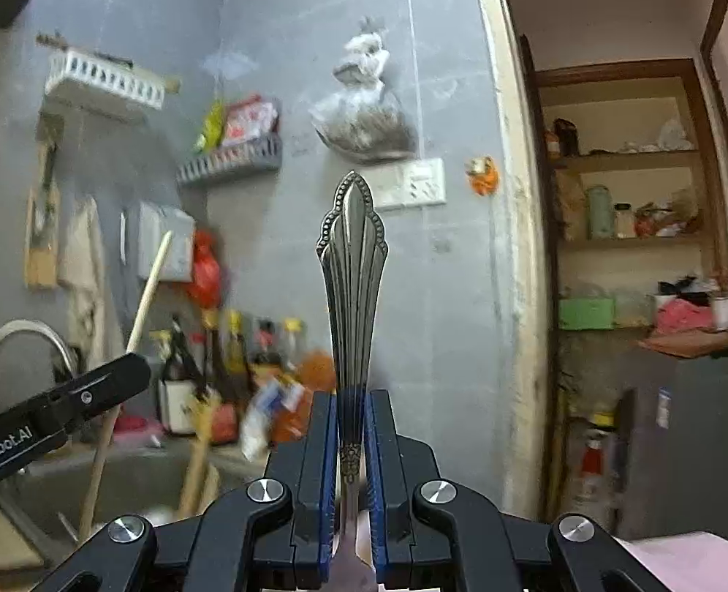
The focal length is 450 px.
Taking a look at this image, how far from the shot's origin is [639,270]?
1.752 m

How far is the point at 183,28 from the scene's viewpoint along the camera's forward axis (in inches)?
39.04

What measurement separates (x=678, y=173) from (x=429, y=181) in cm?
162.6

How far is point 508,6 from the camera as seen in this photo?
2.682ft

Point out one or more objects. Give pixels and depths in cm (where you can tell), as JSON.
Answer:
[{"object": "pink cloth", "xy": [706, 587]}, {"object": "silver fork", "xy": [351, 280]}, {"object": "open doorway", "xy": [640, 163], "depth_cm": 173.0}]

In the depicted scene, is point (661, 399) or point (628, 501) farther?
point (628, 501)

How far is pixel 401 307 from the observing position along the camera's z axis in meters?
0.854

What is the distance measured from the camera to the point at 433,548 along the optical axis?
7.1 cm

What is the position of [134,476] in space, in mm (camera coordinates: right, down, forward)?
(-436, 351, 735)

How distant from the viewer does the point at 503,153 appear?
2.518 feet

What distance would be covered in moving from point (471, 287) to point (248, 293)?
1.698ft

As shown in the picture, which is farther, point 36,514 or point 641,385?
point 641,385

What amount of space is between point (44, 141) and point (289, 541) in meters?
0.941

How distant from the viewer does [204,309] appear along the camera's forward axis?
1.029 meters

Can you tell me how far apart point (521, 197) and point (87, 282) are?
2.713 feet

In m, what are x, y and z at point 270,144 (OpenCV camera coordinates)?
(-0.209, -0.339, 0.955)

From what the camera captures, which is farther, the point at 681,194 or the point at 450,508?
the point at 681,194

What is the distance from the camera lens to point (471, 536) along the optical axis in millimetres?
67
